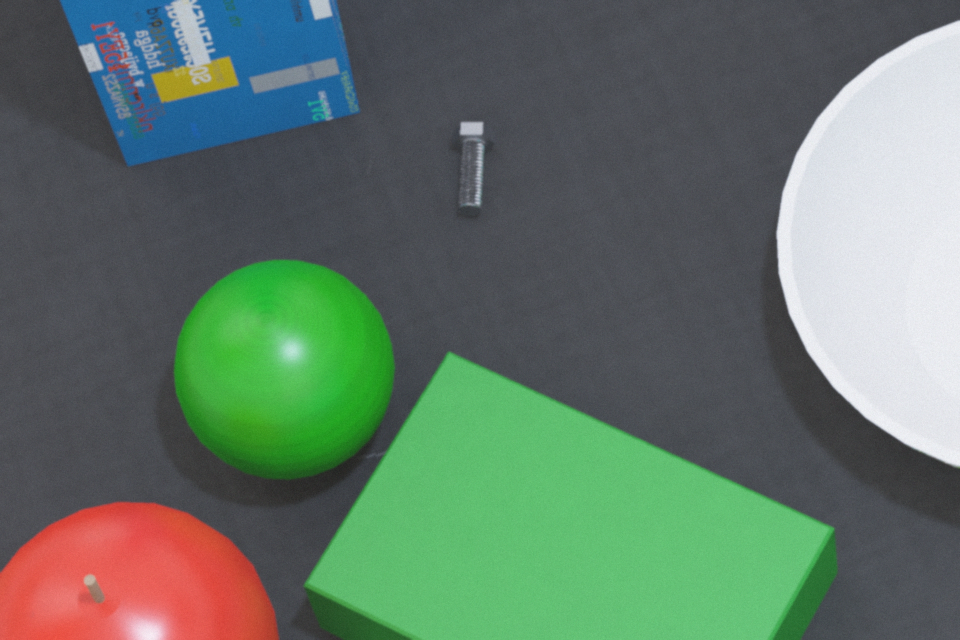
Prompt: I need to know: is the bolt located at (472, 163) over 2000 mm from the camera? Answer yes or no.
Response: No

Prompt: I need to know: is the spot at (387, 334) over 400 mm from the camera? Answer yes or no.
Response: Yes

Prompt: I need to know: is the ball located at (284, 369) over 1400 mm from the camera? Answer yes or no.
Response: No

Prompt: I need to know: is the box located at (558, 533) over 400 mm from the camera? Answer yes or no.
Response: Yes

